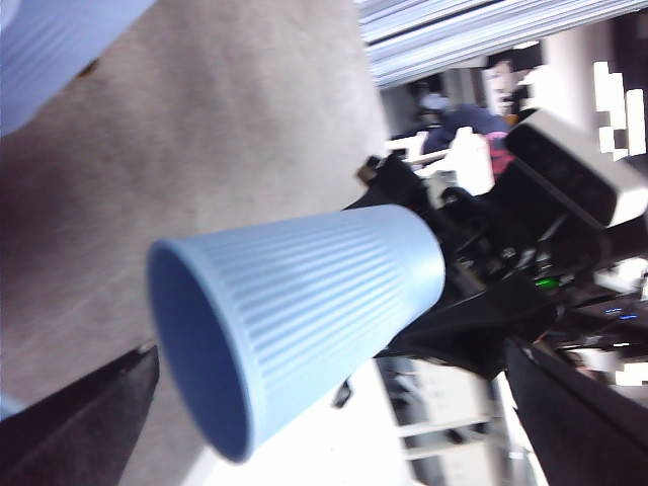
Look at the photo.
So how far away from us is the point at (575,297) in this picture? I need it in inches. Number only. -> 9.7
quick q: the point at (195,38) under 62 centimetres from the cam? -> Yes.
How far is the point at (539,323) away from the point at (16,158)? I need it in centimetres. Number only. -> 26.8
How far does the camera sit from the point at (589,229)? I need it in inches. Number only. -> 8.7
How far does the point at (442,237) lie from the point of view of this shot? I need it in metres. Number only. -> 0.224
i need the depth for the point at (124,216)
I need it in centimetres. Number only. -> 29.7
